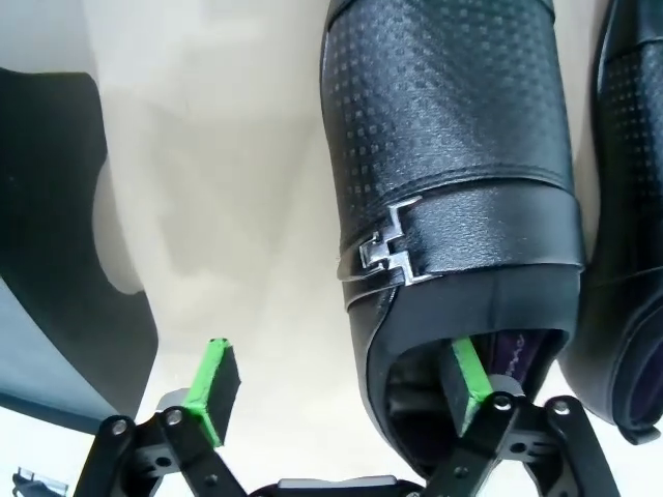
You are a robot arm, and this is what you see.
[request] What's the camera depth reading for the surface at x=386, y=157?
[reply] 10.8 cm.
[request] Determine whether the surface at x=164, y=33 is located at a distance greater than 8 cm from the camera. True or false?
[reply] True.
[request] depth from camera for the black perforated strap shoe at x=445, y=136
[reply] 9.9 cm.
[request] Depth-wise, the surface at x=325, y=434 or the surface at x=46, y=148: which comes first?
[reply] The surface at x=46, y=148.
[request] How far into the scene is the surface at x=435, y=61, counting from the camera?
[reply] 9.9 cm.
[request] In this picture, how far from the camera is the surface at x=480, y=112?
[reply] 9.7 cm.
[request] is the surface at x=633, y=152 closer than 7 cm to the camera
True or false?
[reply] False.
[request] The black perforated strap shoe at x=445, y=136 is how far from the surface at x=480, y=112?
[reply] 1.3 cm.
